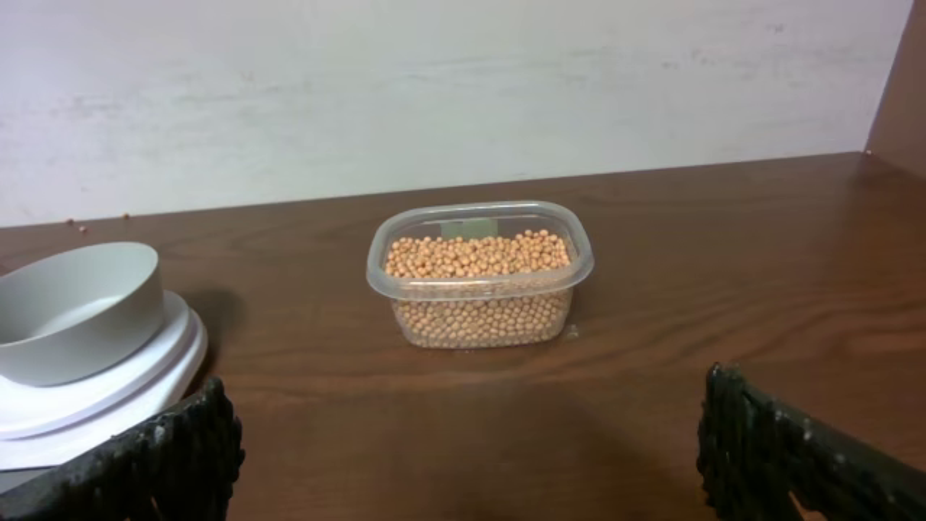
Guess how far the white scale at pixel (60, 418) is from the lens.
281 mm
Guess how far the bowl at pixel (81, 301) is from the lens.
359 mm
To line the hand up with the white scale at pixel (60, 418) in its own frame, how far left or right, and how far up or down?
left by 242 mm, then down by 134 mm
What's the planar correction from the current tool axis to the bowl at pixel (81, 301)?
left by 293 mm, then down by 109 mm
